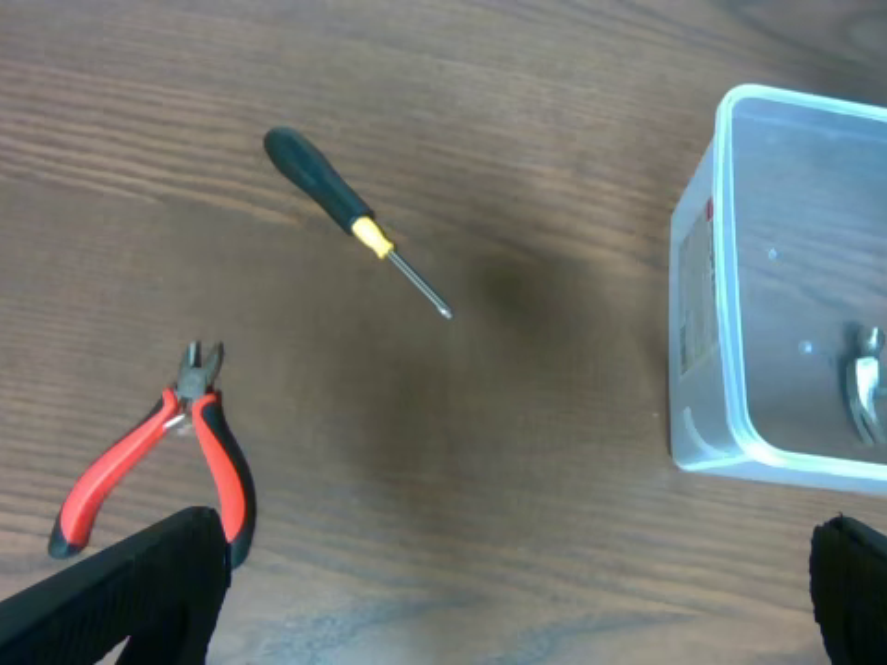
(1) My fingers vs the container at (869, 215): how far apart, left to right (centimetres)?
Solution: 22.4cm right
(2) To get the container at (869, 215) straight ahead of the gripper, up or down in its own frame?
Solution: down
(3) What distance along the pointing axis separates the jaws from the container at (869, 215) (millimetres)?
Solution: about 309mm
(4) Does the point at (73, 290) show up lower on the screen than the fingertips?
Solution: no
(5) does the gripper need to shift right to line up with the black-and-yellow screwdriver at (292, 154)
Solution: no
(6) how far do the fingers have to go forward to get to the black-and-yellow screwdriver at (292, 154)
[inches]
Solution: about 11.2in
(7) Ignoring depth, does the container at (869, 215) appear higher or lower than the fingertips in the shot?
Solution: higher
